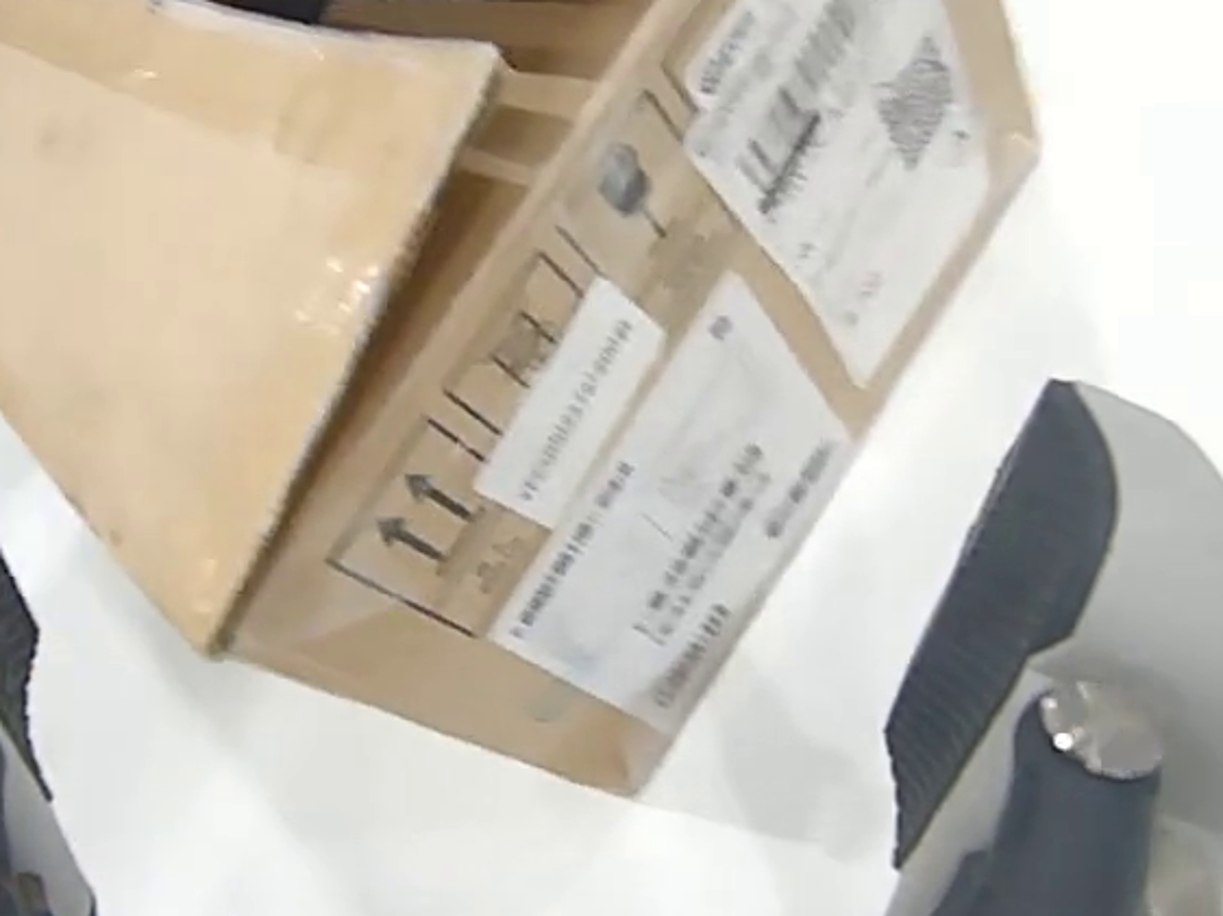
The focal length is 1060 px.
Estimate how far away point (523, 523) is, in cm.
23.5
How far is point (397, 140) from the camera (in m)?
0.209
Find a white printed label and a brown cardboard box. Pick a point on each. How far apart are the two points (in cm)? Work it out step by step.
White printed label: pixel (634, 601), depth ~ 27.1 cm
Brown cardboard box: pixel (460, 329), depth ~ 20.4 cm
Gap across the image ~ 7.9 cm
Depth gap = 27.1 - 20.4 = 6.7 cm
Straight-line distance = sqrt(gap across the image**2 + depth gap**2) = sqrt(7.9**2 + 6.7**2) = 10.4 cm
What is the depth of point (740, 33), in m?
0.224
